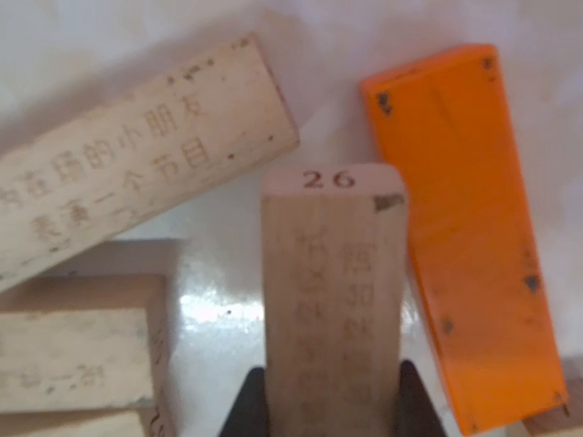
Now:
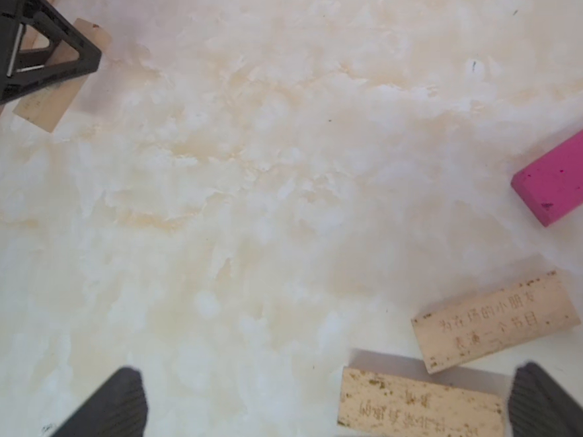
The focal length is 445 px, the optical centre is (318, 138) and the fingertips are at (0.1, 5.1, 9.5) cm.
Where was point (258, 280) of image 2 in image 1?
out of view
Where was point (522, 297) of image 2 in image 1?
[175, 108]
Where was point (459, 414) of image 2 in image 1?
[65, 352]
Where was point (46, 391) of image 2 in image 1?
out of view
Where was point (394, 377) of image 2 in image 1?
out of view
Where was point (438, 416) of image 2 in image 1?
[23, 364]
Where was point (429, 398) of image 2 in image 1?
[0, 339]
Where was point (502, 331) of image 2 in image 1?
[136, 188]
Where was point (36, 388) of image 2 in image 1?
out of view
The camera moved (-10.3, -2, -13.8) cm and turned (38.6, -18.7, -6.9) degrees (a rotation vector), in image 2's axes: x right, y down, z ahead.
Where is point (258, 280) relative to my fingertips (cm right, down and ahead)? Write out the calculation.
Same point in image 1: out of view, so can't triangulate
Depth by eye ≈ 26.7 cm
Right of the camera ≈ -3.6 cm
Down from the camera ≈ 7.9 cm
From the fingertips = (right, down, depth) - fingertips = (-3.6, 7.9, 26.7) - (0.1, 5.1, 9.5) = (-3.7, 2.8, 17.2) cm
If I closed now, would that point be between the fingertips? no
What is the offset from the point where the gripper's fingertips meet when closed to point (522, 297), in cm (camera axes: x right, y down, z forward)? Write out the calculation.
Same point in image 1: (175, 108)
Lens distortion: small
Without the rotation = (175, 108) rotated by (-38.6, 18.7, 6.9) degrees = (302, 429)
Disparity in x = 302 - 522 = -220 px
Pixels from centre = 302 - 318 = -16 px
Depth = (focal length × move right - pixels from centre × move ahead) / disparity = (445 × (-10.3) - (-16) × (-13.8)) / (-220) = (-4583.5 - 220.8) / (-220) = -4804.3 / (-220) = 21.8 cm
Right of the camera ≈ 10.0 cm
Down from the camera ≈ 7.2 cm
From the fingertips = (right, down, depth) - fingertips = (10.0, 7.2, 21.8) - (0.1, 5.1, 9.5) = (9.9, 2.1, 12.3) cm
If I closed now, would that point be between the fingertips? no
